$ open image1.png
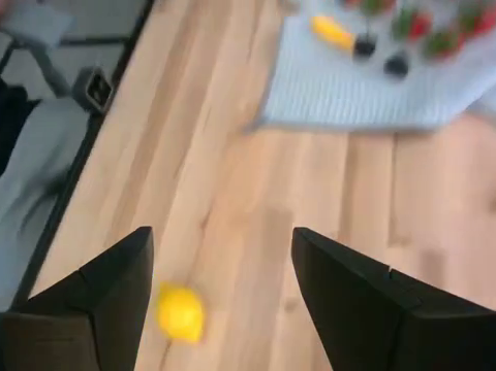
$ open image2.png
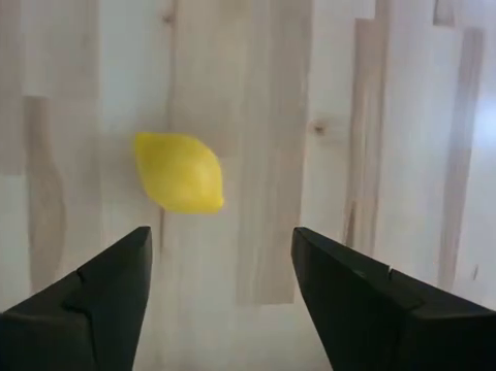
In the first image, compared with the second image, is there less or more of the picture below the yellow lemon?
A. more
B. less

B.

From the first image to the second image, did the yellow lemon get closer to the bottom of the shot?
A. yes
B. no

B.

